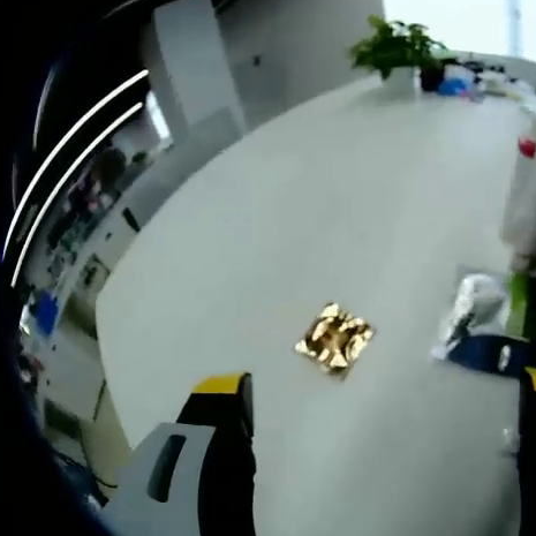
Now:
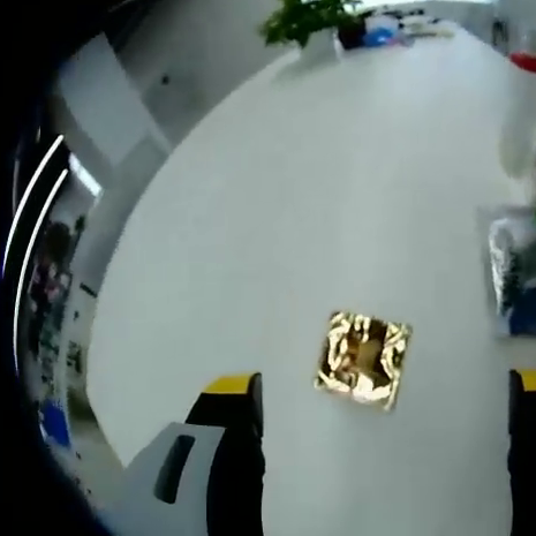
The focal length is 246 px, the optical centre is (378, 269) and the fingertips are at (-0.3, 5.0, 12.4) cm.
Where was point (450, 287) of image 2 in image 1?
[415, 312]
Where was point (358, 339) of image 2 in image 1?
[337, 326]
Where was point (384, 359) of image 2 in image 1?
[349, 345]
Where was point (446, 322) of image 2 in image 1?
[402, 335]
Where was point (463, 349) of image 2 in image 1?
[407, 358]
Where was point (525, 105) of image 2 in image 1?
[518, 184]
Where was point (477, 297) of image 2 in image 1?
[433, 327]
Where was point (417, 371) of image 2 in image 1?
[370, 360]
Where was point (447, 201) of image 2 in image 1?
[441, 250]
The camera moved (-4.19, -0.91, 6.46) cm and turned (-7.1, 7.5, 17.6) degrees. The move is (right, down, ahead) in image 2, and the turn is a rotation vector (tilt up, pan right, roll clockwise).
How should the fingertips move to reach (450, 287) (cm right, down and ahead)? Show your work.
In image 1: (415, 312)
Lens distortion: small
Corrected for the turn = (415, 312) rotated by (7.1, -7.5, -17.6) degrees = (389, 273)
Disparity in x = 389 - 450 = -61 px
Pixels from centre = 389 - 378 = 11 px
Depth = (focal length * move right - pixels from centre * move ahead) / disparity = (246 * (-4.19) - 11 * 6.46) / (-61) = (-1030.74 - 71.06) / (-61) = -1101.8 / (-61) = 18.1 cm
Right of the camera = (x - centre x) * depth / focal length = (450 - 378) * 18.1 / 246 = 5.3 cm
Down from the camera = (y - centre y) * depth / focal length = (287 - 269) * 18.1 / 246 = 1.3 cm
From the fingertips = (right, down, depth) - fingertips = (5.3, 1.3, 18.1) - (-0.3, 5.0, 12.4) = (5.6, -3.7, 5.7) cm
Between the fingers? no
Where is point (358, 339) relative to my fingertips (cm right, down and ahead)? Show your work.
In image 1: (337, 326)
Lens distortion: small
Corrected for the turn = (337, 326) rotated by (7.1, -7.5, -17.6) degrees = (320, 311)
Disparity in x = 320 - 358 = -38 px
Pixels from centre = 320 - 378 = -58 px
Depth = (focal length * move right - pixels from centre * move ahead) / disparity = (246 * (-4.19) - (-58) * 6.46) / (-38) = (-1030.74 - (-374.68)) / (-38) = -656.06 / (-38) = 17.3 cm
Right of the camera = (x - centre x) * depth / focal length = (358 - 378) * 17.3 / 246 = -1.4 cm
Down from the camera = (y - centre y) * depth / focal length = (339 - 269) * 17.3 / 246 = 4.9 cm
From the fingertips = (right, down, depth) - fingertips = (-1.4, 4.9, 17.3) - (-0.3, 5.0, 12.4) = (-1.1, -0.1, 4.9) cm
Between the fingers? no
